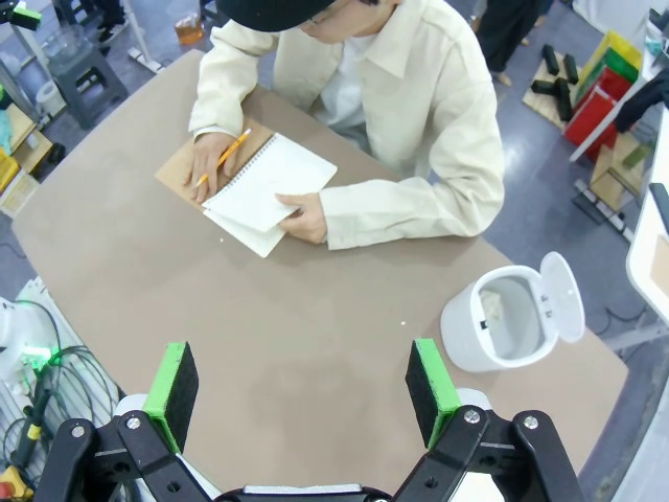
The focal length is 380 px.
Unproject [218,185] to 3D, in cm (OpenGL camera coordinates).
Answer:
(-20.7, 13.4, -65.0)

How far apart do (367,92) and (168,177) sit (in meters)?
0.391

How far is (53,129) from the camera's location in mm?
1804

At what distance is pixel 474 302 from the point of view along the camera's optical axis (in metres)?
0.464

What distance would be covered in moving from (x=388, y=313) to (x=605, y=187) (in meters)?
1.627

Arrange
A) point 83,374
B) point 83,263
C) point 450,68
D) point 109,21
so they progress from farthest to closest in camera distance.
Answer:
point 109,21 > point 83,374 > point 83,263 > point 450,68

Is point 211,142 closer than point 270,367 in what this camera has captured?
No

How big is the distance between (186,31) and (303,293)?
2.037 m

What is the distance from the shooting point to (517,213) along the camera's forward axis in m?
1.682

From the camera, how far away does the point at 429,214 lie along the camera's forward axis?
57.5 cm

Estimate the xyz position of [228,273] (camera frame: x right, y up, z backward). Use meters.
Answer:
(-0.173, -0.021, -0.601)

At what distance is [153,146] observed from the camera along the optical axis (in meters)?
0.678

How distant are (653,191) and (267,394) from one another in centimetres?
100.1

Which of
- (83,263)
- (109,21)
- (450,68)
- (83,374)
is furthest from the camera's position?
(109,21)

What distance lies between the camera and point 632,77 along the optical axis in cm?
156.5

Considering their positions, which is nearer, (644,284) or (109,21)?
(644,284)

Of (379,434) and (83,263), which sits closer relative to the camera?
(379,434)

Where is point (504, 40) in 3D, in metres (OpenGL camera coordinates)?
(0.841, 1.095, -1.538)

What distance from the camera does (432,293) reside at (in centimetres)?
60.3

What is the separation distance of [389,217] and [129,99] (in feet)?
2.106

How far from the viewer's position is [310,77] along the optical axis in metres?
0.682

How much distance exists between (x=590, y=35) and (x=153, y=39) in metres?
3.408

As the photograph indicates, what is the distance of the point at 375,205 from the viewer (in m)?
0.578
